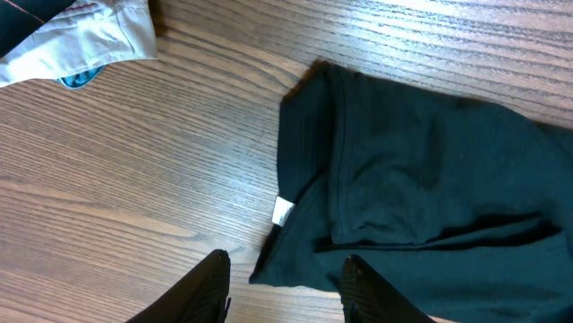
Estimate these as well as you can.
Prompt: whats the distance gripper tips -> the black cloth seen at (426, 178)
(Unit: inches) Number only.
Response: 5.6

Prompt: Please report the distance between the fingertips and the white label. (Unit: inches) Number only.
Response: 5.2

Prompt: Still short of the white garment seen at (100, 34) after the jaws advance 6.6 in straight ahead? True or false?
Response: False.

Prompt: Q: in the end effector's frame, how should the end effector translate to align with the white garment, in inches? Number only. Count left and down as positive.
Response: 3.8, -2.6

